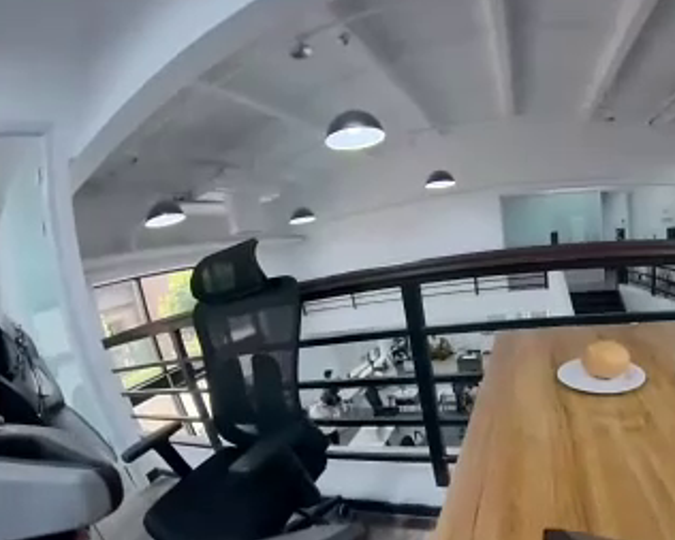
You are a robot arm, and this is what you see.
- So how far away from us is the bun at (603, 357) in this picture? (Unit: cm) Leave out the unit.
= 42.6
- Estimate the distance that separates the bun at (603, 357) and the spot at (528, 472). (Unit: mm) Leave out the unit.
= 296
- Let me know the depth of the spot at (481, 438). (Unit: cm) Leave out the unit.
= 38.7
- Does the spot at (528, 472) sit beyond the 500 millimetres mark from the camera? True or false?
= false
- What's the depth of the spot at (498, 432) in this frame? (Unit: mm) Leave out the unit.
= 387
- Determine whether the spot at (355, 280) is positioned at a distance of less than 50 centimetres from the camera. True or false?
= false
